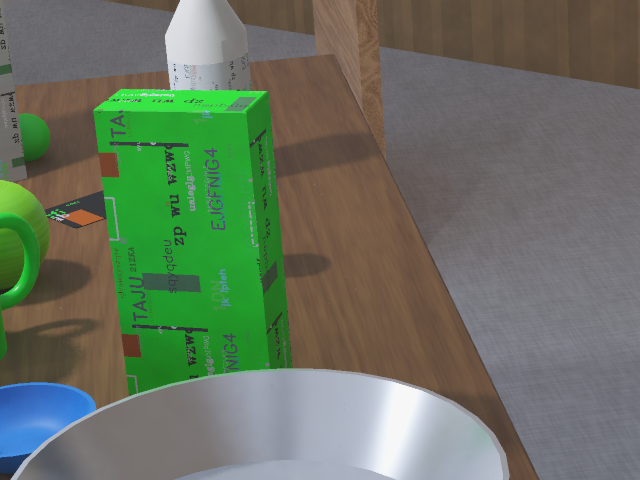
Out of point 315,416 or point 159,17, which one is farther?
point 159,17

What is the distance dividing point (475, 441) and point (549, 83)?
2872mm

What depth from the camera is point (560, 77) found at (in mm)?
3688

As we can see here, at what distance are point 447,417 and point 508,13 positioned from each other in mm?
2951

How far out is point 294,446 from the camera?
912 millimetres

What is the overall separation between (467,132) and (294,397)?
250.0cm

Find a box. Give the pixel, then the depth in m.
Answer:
[193, 233], 0.955 m

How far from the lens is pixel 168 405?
909 millimetres

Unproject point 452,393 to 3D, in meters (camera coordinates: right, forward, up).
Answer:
(0.076, 0.980, -0.088)

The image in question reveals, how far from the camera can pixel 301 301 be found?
44.08 inches

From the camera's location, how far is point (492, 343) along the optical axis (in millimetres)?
2462

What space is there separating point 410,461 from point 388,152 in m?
2.44

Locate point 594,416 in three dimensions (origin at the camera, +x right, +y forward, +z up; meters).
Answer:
(0.357, 2.232, -0.230)

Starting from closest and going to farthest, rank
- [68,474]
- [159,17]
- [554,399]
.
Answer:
[68,474]
[554,399]
[159,17]

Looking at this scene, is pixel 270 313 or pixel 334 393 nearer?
pixel 334 393

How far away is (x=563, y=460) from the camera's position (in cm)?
213.0

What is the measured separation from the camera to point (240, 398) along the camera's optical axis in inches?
36.13

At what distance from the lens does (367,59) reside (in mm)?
2554
